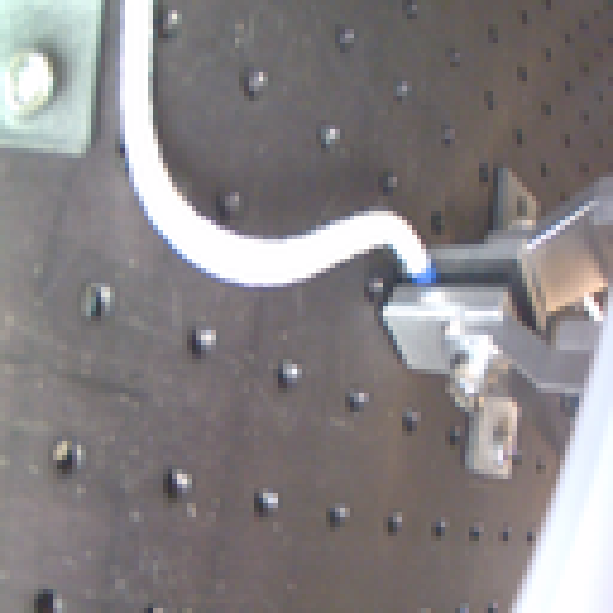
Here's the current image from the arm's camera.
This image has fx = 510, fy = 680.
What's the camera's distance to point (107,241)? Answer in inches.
3.9 in
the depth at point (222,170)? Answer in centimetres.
11.5 cm
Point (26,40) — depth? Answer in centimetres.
8.6 cm
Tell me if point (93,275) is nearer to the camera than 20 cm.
Yes
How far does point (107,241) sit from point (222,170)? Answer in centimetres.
3.0 cm
